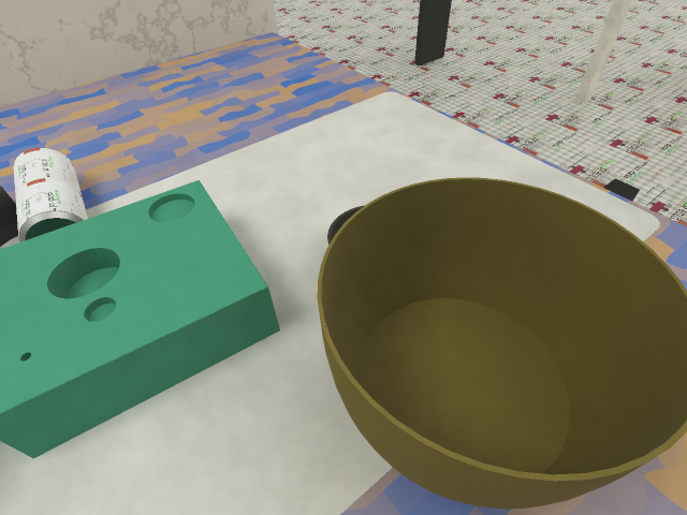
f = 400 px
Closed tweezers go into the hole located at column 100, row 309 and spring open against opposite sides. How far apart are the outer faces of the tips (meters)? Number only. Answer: 0.020
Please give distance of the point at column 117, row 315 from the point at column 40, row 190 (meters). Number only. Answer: 0.191
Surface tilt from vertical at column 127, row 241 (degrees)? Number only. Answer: 90
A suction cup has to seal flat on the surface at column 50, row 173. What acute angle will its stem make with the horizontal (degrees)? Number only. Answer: 61
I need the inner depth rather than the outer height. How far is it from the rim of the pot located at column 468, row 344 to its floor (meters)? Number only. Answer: 0.101
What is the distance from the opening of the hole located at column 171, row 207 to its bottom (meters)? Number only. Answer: 0.007
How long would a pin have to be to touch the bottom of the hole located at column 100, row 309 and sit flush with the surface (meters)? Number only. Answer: 0.007
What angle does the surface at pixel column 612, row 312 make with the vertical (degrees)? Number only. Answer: 7
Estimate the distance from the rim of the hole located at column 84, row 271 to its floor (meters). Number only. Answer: 0.022
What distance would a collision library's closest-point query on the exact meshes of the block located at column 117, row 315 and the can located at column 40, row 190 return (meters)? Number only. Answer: 0.028
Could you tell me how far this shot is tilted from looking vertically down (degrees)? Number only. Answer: 44
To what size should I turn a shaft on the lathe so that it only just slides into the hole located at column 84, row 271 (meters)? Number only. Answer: 0.049
